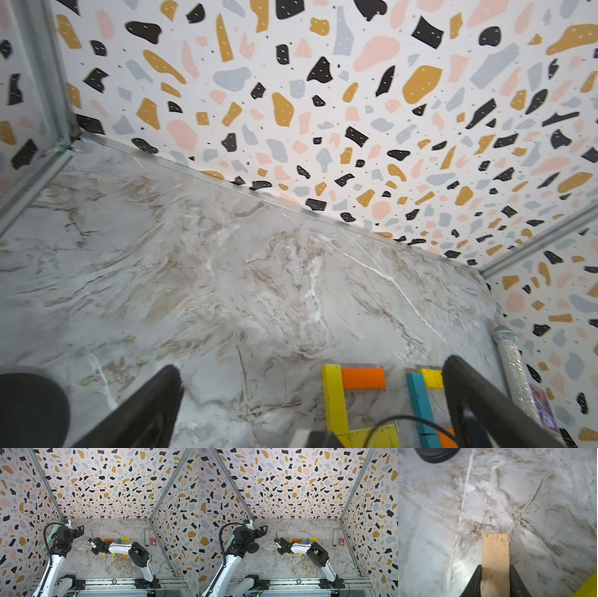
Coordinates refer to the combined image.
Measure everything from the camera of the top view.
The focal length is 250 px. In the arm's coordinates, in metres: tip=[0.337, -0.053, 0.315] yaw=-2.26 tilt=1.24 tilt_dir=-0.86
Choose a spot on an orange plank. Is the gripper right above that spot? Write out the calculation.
Orange plank: pixel (363, 380)
Where the gripper would land: (193, 443)
Offset right in the picture ≈ 0.250 m
Offset up in the picture ≈ 0.085 m
Picture right, in the arm's axes = (cos(yaw), sin(yaw)) = (cos(-2.26), sin(-2.26)) = (-0.636, -0.772)
Picture up, in the arm's axes = (-sin(yaw), cos(yaw)) = (0.772, -0.636)
Move = offset right × picture right + offset up × picture up = 0.250 × (-0.636, -0.772) + 0.085 × (0.772, -0.636) = (-0.093, -0.247) m
Target = tip + move = (0.337, -0.053) + (-0.093, -0.247) = (0.244, -0.300) m
Length of the move = √((-0.093)² + (-0.247)²) = 0.264 m
Lined up (within 0.02 m)? 0.264 ≥ 0.02, so no
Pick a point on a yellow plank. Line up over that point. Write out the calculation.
Yellow plank: pixel (333, 400)
Where the gripper would land: (193, 443)
Offset right in the picture ≈ 0.188 m
Offset up in the picture ≈ 0.053 m
Picture right, in the arm's axes = (cos(yaw), sin(yaw)) = (cos(-2.26), sin(-2.26)) = (-0.636, -0.772)
Picture up, in the arm's axes = (-sin(yaw), cos(yaw)) = (0.772, -0.636)
Move = offset right × picture right + offset up × picture up = 0.188 × (-0.636, -0.772) + 0.053 × (0.772, -0.636) = (-0.079, -0.179) m
Target = tip + move = (0.337, -0.053) + (-0.079, -0.179) = (0.258, -0.232) m
Length of the move = √((-0.079)² + (-0.179)²) = 0.196 m
Already lined up (within 0.02 m)? 0.196 ≥ 0.02, so no
